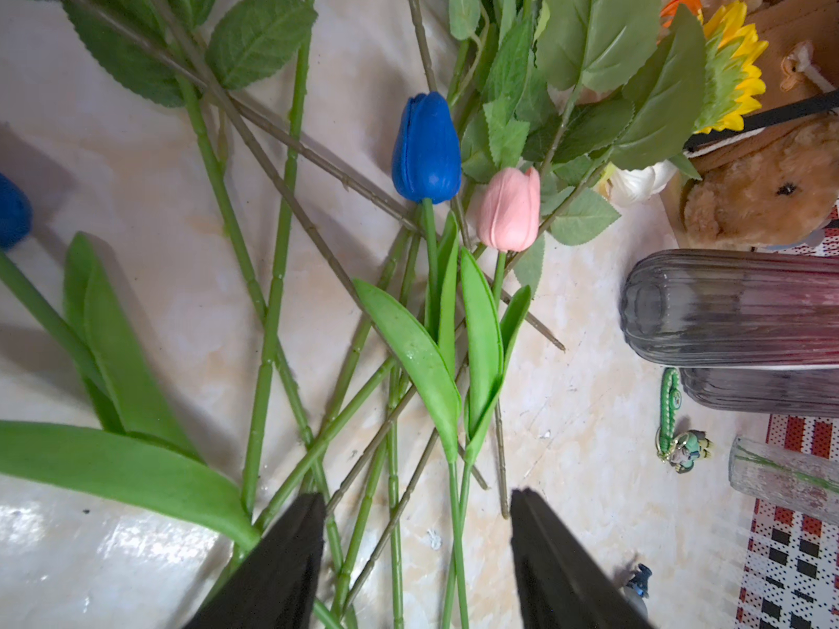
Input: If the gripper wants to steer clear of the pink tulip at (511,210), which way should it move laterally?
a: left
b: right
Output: a
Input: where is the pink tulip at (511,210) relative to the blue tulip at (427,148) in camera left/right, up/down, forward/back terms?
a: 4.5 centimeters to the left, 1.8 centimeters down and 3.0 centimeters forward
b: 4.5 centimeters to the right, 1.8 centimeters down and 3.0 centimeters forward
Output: b
